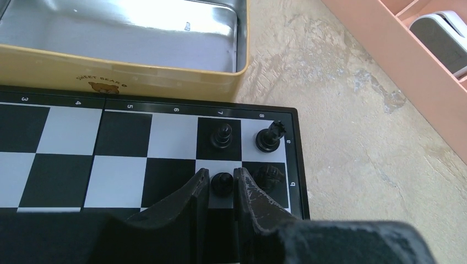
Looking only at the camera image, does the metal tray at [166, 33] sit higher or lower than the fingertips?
Higher
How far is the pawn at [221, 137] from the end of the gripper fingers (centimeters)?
About 2.8 centimeters
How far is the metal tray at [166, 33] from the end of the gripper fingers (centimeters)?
About 14.1 centimeters
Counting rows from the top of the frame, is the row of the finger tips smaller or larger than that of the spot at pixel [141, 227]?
Smaller
